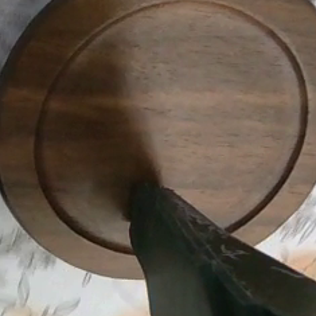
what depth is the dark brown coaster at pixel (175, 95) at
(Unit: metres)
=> 0.142
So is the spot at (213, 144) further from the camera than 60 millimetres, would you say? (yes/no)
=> yes
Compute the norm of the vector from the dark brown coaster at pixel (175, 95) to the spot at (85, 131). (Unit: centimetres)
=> 2.3
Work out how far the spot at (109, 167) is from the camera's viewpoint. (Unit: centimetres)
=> 14.7
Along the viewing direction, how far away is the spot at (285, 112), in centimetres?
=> 15.3
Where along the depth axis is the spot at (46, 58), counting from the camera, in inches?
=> 5.1
